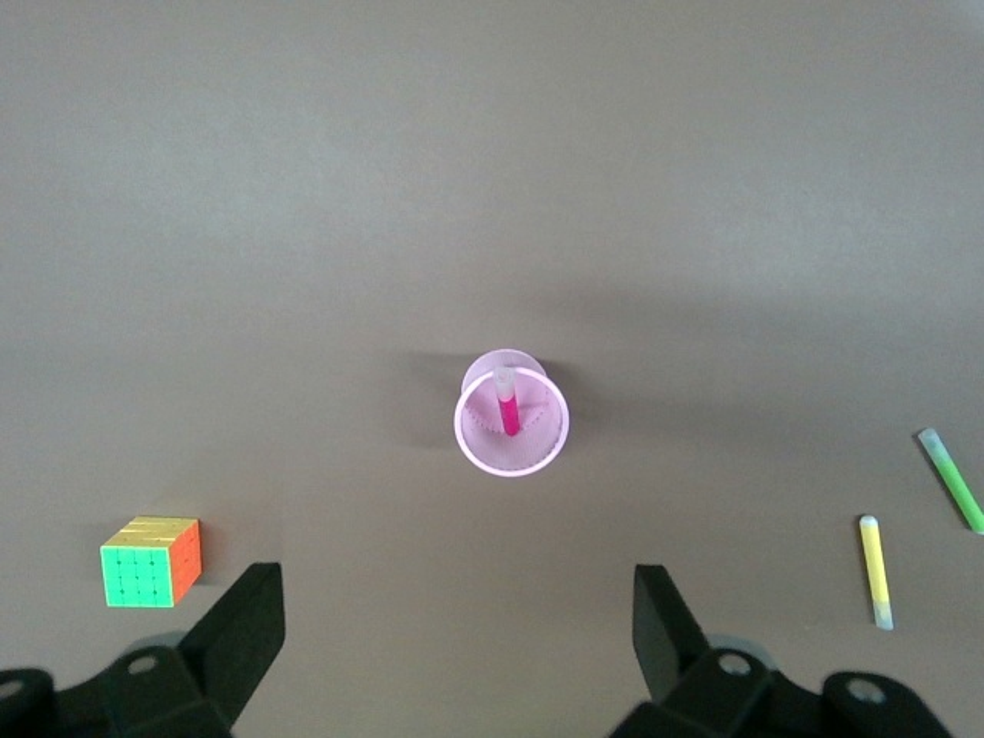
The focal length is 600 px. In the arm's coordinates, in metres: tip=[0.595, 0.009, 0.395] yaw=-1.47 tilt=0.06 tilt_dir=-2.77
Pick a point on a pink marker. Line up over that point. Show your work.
Pink marker: at (506, 408)
Where the gripper would land: (478, 379)
Gap right in the picture ≈ 0.025 m
Gap up in the picture ≈ -0.016 m
Picture right, in the arm's axes = (cos(yaw), sin(yaw)) = (cos(-1.47), sin(-1.47)) = (0.101, -0.995)
Picture up, in the arm's axes = (-sin(yaw), cos(yaw)) = (0.995, 0.101)
Move = gap right × picture right + gap up × picture up = 0.025 × (0.101, -0.995) + (-0.016) × (0.995, 0.101) = (-0.013, -0.026) m
Goal = tip + move = (0.595, 0.009) + (-0.013, -0.026) = (0.582, -0.017) m
Distance to move = √((-0.013)² + (-0.026)²) = 0.029 m
Lined up already (within 0.02 m)? 0.029 ≥ 0.02, so no
